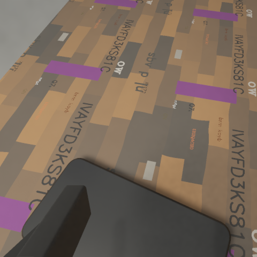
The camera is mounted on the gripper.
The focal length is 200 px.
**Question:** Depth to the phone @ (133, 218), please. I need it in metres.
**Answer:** 0.159 metres

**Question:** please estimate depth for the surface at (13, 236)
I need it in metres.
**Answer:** 0.176 metres

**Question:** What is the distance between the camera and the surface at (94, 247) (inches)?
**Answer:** 6.0 inches

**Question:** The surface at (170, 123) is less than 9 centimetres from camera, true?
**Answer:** nope

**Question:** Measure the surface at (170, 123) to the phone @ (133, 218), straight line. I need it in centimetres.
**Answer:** 10.1 centimetres

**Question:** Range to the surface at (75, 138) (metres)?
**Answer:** 0.215 metres

